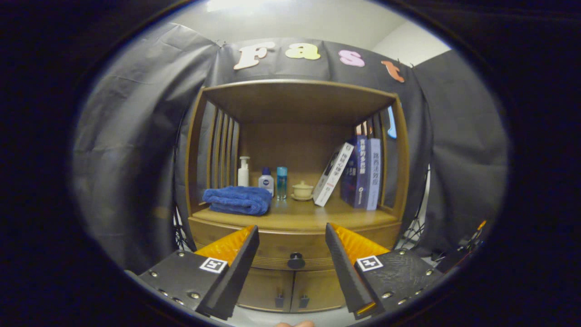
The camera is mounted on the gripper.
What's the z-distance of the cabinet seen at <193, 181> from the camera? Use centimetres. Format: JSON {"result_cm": 31.4}
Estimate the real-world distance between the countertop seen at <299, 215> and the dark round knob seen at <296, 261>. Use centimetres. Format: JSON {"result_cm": 14.5}
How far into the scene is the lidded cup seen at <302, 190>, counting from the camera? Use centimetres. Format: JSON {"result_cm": 54.1}
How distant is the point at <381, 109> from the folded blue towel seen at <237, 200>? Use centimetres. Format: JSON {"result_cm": 54.1}
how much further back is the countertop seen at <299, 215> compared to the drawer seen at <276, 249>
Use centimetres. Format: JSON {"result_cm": 9.4}
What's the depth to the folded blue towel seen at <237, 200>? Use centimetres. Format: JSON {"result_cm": 35.3}
